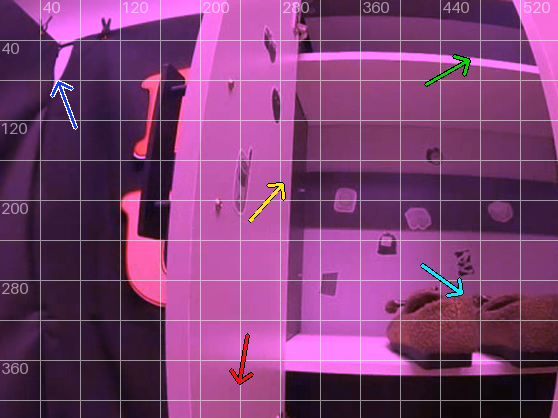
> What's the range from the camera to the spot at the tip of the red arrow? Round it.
~28 centimeters
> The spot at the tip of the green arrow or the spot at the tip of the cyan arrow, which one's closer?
the spot at the tip of the green arrow
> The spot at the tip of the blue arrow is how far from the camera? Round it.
~110 centimeters
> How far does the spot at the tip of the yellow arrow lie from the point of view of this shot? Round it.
~44 centimeters
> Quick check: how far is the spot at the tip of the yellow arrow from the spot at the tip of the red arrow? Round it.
~24 centimeters
